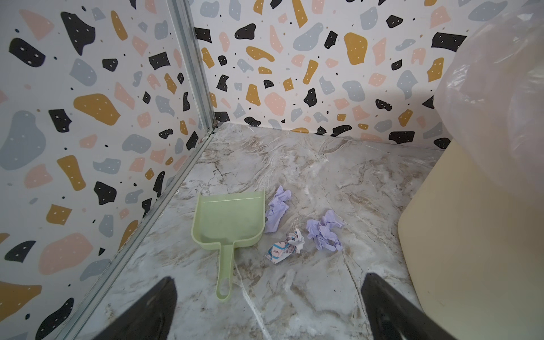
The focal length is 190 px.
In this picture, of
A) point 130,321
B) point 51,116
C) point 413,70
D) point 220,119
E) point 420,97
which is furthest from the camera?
point 220,119

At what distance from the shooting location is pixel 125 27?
0.317 meters

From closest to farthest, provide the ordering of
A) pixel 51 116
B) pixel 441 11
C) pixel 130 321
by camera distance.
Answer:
pixel 130 321, pixel 51 116, pixel 441 11

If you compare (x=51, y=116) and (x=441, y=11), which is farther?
(x=441, y=11)

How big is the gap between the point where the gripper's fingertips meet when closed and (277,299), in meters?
0.198

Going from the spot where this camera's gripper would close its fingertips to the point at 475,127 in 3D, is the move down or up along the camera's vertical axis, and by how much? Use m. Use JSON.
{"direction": "up", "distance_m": 0.088}

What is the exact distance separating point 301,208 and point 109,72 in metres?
0.382

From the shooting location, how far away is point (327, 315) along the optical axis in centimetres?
24.9

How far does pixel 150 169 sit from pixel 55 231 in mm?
172

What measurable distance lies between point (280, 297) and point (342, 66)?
0.439 metres

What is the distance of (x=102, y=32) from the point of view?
0.286 meters

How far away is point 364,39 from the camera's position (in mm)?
380

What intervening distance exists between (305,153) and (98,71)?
0.398 m

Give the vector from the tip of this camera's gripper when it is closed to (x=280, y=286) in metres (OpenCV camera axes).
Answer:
(0.018, 0.093, 0.179)

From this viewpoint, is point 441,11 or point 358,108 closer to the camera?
point 441,11

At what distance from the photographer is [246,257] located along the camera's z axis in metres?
0.303

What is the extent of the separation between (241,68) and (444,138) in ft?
1.725

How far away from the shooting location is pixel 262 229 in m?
0.305

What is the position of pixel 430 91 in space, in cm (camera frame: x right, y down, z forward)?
(35.2, -17.7, 41.4)

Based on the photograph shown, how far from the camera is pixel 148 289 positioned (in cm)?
27.5

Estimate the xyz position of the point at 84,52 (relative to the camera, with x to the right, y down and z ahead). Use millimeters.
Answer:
(-259, -167, 269)

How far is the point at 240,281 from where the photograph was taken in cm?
27.9

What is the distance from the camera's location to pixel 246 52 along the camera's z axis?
0.441 m

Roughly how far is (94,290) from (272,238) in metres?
0.292

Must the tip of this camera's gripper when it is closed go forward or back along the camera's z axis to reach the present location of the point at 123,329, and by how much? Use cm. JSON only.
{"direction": "back", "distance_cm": 3.0}

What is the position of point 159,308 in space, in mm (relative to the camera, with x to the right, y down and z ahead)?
(-46, 50, 79)

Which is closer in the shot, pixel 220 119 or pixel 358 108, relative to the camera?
pixel 358 108
